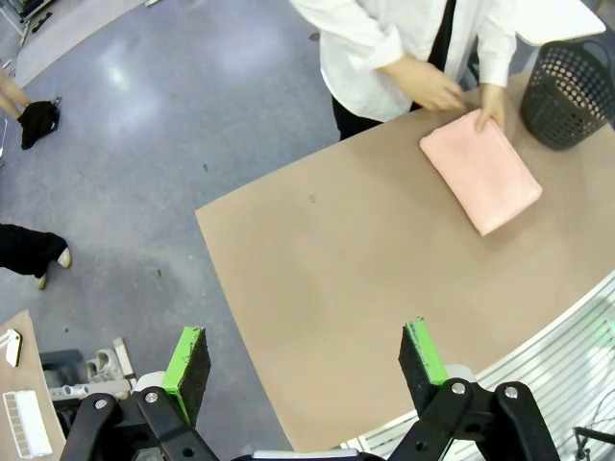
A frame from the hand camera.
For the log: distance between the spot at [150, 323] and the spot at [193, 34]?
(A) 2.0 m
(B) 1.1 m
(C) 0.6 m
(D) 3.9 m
(A) 2.0 m
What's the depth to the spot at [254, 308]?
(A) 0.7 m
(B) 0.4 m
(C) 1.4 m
(A) 0.7 m
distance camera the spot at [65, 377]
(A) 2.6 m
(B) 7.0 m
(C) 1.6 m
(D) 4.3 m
(C) 1.6 m
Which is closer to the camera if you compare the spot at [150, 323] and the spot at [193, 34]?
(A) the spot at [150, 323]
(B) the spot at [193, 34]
(A) the spot at [150, 323]
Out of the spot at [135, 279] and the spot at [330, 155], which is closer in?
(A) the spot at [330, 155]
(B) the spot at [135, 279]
(A) the spot at [330, 155]
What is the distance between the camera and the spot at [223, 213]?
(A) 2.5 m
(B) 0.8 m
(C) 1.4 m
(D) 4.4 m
(B) 0.8 m
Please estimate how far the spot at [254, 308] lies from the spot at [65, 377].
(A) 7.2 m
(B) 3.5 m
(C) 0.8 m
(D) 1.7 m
(D) 1.7 m
